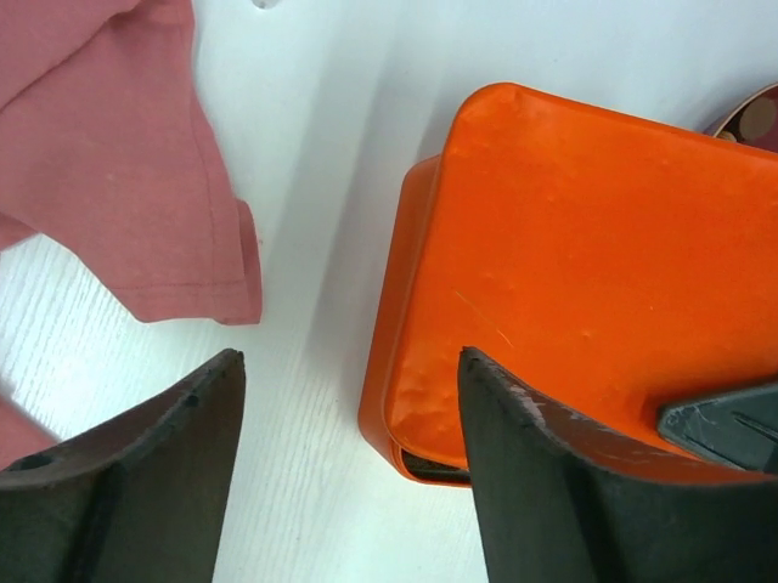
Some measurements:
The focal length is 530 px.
does the pink cloth seen at (21,124) fall within 30 cm of gripper tips
True or false?
true
does the orange box seen at (604,233) fall within 10 cm of gripper tips
True or false?
false
